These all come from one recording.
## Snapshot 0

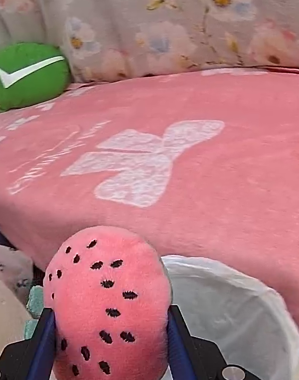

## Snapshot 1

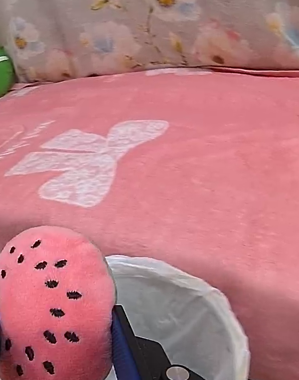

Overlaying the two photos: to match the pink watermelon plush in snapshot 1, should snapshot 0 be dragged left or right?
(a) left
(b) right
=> (a)
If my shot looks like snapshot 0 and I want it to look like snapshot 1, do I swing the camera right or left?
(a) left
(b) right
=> (b)
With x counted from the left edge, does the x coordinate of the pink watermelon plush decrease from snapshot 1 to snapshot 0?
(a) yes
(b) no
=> (b)
